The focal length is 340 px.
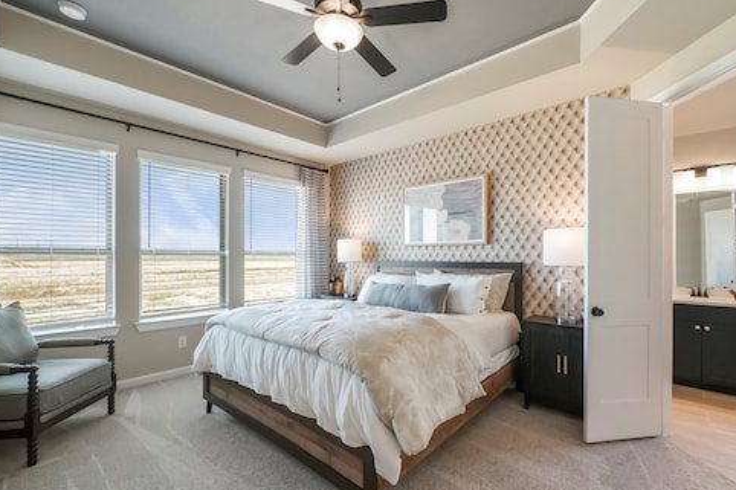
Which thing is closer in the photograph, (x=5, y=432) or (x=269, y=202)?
(x=5, y=432)

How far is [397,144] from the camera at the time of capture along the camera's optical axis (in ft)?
15.0

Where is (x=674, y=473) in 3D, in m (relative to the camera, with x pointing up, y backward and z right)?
(-1.43, -1.85, 1.91)

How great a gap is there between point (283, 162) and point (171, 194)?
1.51 metres

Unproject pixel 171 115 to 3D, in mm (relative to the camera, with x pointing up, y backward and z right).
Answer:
(1365, -3912, -2023)

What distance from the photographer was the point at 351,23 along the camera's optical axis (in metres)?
2.10

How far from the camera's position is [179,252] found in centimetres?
429

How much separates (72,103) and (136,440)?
3136 millimetres

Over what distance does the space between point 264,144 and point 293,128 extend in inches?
20.1

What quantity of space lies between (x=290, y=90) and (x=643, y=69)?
3343 millimetres

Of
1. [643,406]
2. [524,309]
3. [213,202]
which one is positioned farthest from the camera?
[213,202]

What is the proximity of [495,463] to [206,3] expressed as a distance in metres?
3.74

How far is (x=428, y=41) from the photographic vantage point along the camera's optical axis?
9.26 feet

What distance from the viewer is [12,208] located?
11.2 feet

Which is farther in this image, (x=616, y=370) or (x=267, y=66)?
(x=267, y=66)

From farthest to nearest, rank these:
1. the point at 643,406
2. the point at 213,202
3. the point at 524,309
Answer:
the point at 213,202 → the point at 524,309 → the point at 643,406

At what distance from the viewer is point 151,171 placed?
4.11 meters

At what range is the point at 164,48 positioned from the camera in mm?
3219

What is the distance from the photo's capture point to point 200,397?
11.4 feet

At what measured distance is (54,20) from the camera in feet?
9.72

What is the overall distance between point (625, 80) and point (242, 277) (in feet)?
15.5

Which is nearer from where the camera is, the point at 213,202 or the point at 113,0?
the point at 113,0

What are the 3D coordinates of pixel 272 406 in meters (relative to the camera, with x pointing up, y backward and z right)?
(-1.11, -2.39, -0.62)
